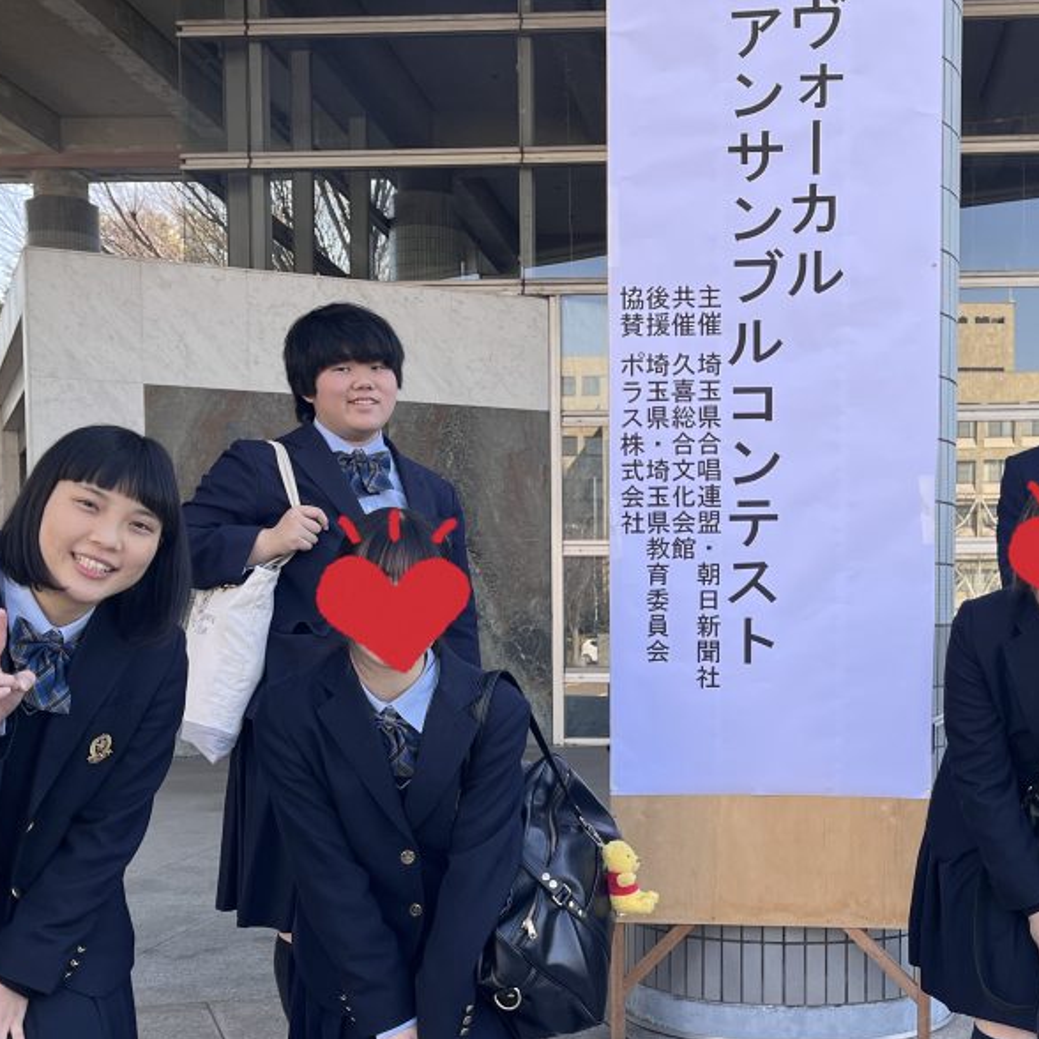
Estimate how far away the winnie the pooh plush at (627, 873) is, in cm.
256.9
